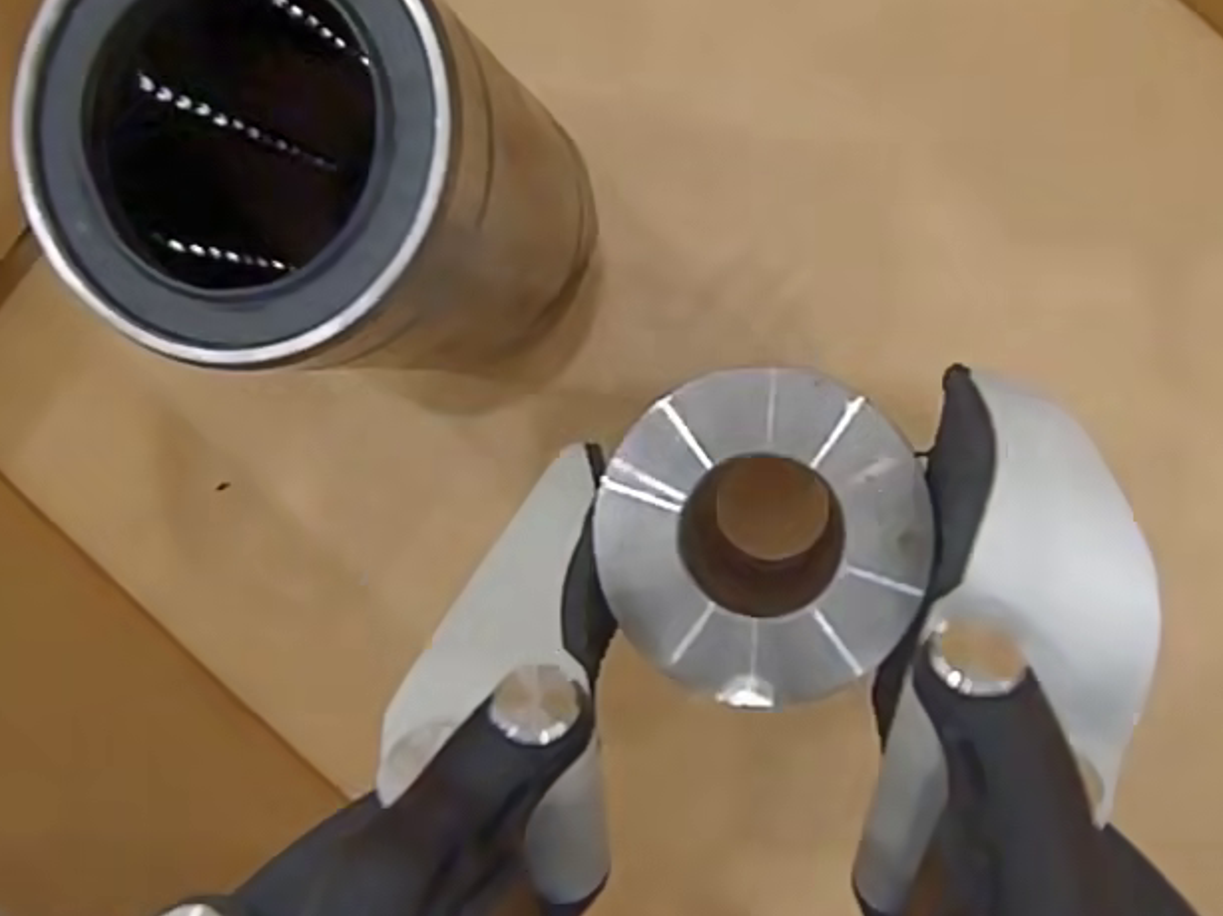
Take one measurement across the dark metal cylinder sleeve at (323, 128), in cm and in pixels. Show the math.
Actual span ≈ 4.8 cm
Opposite edges: (115, 326), (446, 12)
Apparent span = sqrt((446 - 115)^2 + (326 - 12)^2) = 456 px
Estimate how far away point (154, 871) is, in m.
0.13
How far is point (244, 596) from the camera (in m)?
0.17
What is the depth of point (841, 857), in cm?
16.7
